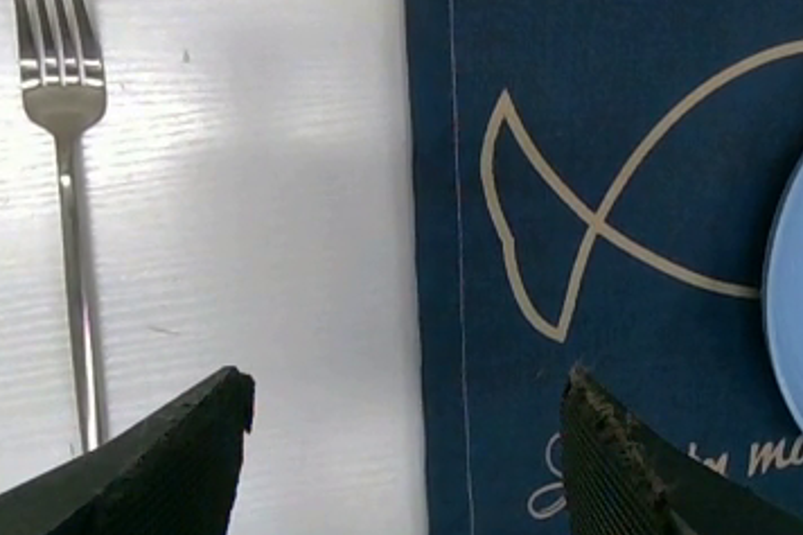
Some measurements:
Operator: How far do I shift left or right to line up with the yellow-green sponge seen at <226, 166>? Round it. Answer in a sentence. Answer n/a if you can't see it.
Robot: n/a
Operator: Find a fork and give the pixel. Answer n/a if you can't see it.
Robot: <68, 183>
